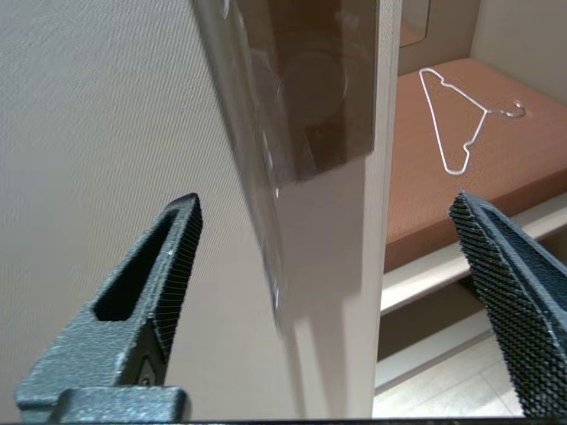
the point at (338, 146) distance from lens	203mm
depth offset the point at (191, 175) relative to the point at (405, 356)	-711mm
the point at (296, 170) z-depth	202mm
